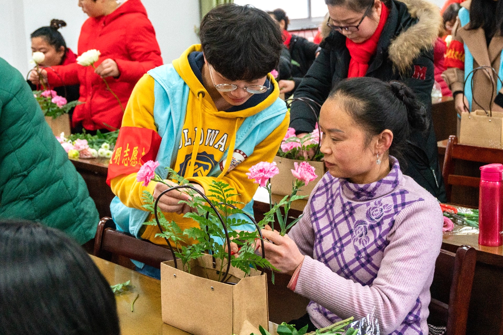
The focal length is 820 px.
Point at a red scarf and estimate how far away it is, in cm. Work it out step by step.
Pixel: (365, 48)
Edges: (349, 77), (387, 8)
Apparent size = √((387 − 349)² + (77 − 8)²) = 79 px
True size ≈ 24.6 cm
Depth = focal length × true size ÷ apparent size = 820 × 24.6 ÷ 79 = 255.3 cm
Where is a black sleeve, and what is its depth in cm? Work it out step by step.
Pixel: (312, 92)
Edges: (296, 133), (327, 50)
Apparent size = √((327 − 296)² + (133 − 50)²) = 89 px
True size ≈ 29.6 cm
Depth = focal length × true size ÷ apparent size = 820 × 29.6 ÷ 89 = 272.7 cm
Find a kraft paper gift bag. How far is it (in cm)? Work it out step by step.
Pixel: (289, 178)
Edges: (270, 179), (324, 173)
Apparent size = √((324 − 270)² + (179 − 173)²) = 54 px
True size ≈ 16.3 cm
Depth = focal length × true size ÷ apparent size = 820 × 16.3 ÷ 54 = 247.5 cm
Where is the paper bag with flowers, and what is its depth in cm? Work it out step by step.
Pixel: (297, 156)
Edges: (287, 194), (312, 101)
Apparent size = √((312 − 287)² + (194 − 101)²) = 96 px
True size ≈ 29.0 cm
Depth = focal length × true size ÷ apparent size = 820 × 29.0 ÷ 96 = 247.7 cm
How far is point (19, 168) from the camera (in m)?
2.245
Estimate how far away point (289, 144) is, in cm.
246.0
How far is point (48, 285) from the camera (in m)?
1.301
